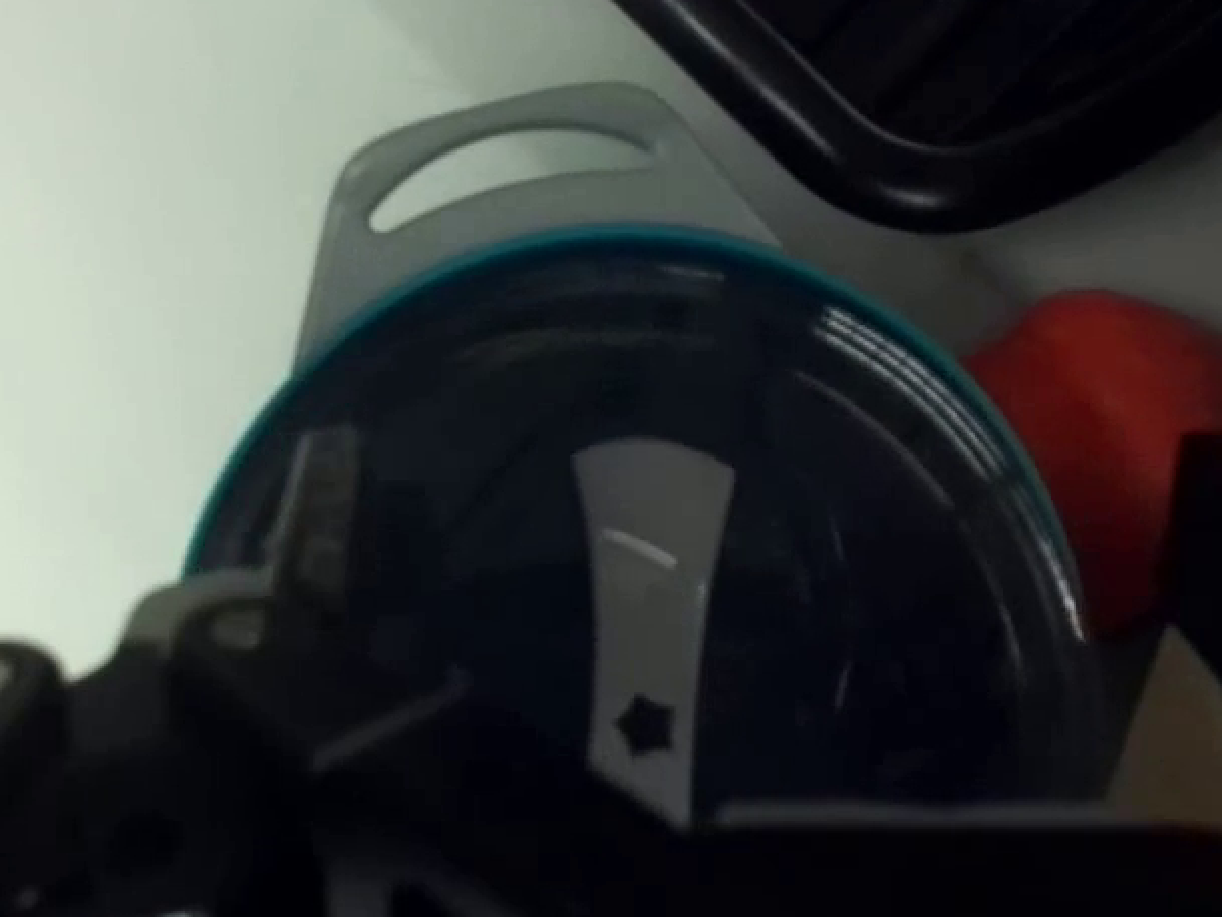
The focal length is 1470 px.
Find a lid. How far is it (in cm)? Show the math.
Location: (701, 514)
Endpoints: (347, 335), (1100, 735)
Span in the image = √((1100 - 347)² + (735 - 335)²) = 853 px
True span ≈ 9.9 cm
Depth = focal length · true span / span in the image = 1470 · 9.9 / 853 = 17.1 cm
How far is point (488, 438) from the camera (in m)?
0.17
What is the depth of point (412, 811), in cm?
8.8
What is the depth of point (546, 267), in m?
0.18
